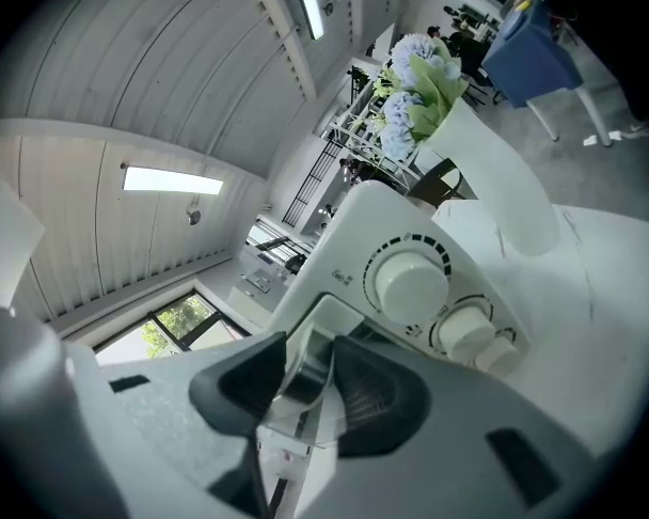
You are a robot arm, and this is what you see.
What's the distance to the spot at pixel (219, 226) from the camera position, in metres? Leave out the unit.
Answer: 2.67
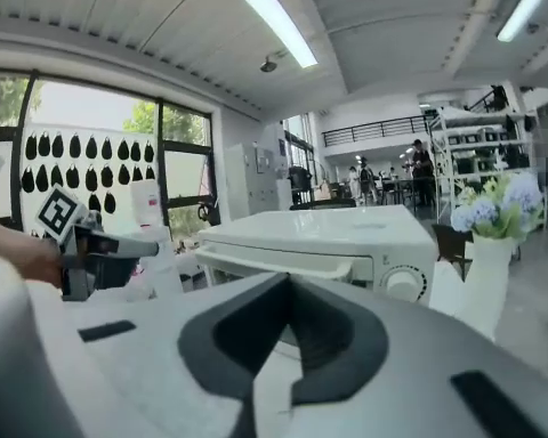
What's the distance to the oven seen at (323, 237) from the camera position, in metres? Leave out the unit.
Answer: 0.23
